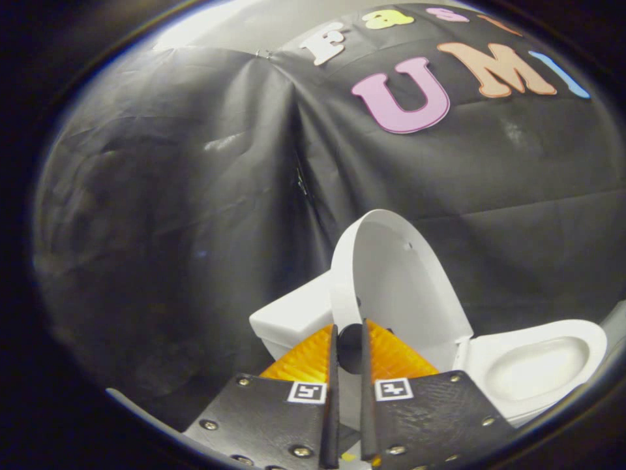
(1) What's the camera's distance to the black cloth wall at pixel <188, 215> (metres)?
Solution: 0.496 m
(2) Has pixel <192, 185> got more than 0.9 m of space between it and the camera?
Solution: no
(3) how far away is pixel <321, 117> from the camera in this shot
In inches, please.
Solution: 29.1 in
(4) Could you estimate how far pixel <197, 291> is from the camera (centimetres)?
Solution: 46.5 cm
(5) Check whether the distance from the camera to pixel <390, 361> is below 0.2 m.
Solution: yes
